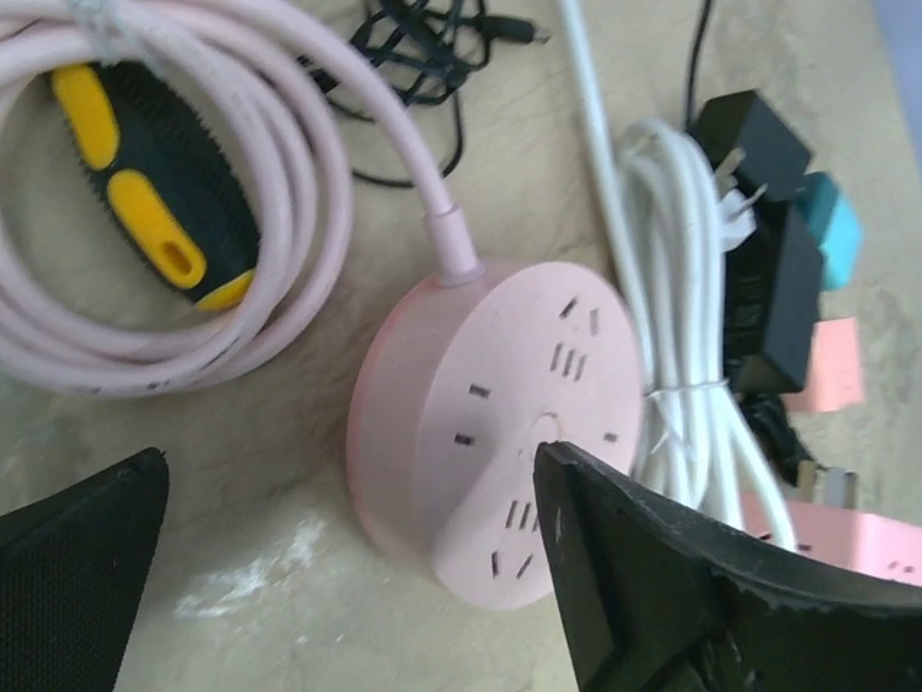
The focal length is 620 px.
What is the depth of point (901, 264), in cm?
38.4
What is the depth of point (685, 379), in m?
0.219
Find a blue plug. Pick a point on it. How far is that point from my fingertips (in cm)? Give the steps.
Where the fingertips would meet: pixel (359, 453), depth ≈ 14.8 cm
Blue plug: pixel (834, 227), depth ≈ 28.7 cm
Ahead = object depth − fingertip depth = 28.7 − 14.8 = 13.9 cm
Right of the fingertips ≈ 21.5 cm
Down from the fingertips ≈ -8.3 cm
Straight-line distance = √(ahead² + right² + down²) = √(13.9² + 21.5² + (-8.3)²) = 26.9 cm
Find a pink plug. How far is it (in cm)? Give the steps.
Position in the image: (830, 392)
Edges: (817, 323), (825, 411)
Apparent size = √((825 − 817)² + (411 − 323)²) = 88 px
Actual size ≈ 4.1 cm
Distance from the camera = focal length × actual size ÷ apparent size = 620 × 4.1 ÷ 88 = 28.9 cm
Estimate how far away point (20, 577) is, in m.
0.085
